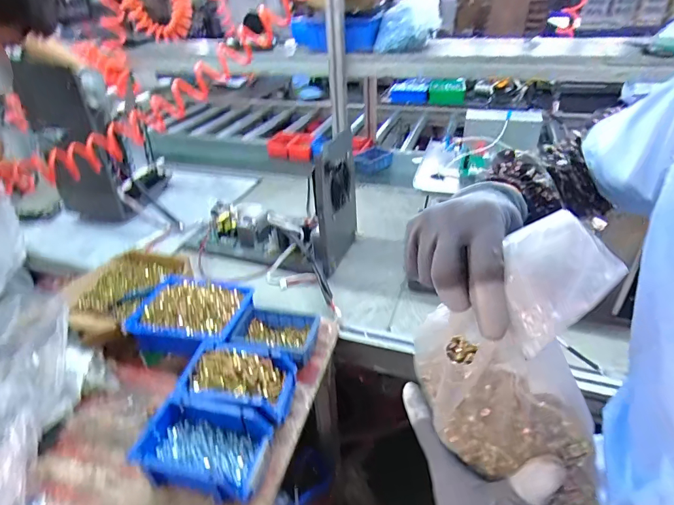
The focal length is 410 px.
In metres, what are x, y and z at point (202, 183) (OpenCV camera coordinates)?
(-0.509, -0.260, 1.540)

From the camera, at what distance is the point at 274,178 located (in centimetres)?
143.6

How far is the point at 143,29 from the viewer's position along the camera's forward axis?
1.76 meters

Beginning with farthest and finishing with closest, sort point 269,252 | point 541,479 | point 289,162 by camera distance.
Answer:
point 289,162 → point 269,252 → point 541,479

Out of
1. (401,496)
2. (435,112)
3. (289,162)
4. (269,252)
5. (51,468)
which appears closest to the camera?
(51,468)

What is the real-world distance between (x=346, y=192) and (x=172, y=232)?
52.3 cm

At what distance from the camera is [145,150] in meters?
1.28

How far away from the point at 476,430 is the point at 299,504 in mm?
762

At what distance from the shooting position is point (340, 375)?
1043 mm

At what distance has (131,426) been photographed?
0.65 meters

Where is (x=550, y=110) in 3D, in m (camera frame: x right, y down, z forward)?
(1.088, -0.726, 2.060)

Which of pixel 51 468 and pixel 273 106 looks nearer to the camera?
pixel 51 468

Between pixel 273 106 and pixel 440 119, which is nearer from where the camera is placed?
pixel 440 119

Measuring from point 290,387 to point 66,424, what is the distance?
0.36 meters

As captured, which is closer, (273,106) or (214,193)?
(214,193)

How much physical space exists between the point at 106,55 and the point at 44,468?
5.019 ft

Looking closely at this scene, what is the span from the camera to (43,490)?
0.55 metres

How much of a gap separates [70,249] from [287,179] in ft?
2.32

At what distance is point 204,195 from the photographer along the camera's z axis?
1.57 m

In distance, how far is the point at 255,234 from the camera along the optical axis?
1066 mm

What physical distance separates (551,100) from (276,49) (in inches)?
64.09

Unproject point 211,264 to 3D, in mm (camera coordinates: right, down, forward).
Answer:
(-308, 30, 998)

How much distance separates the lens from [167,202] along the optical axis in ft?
5.16
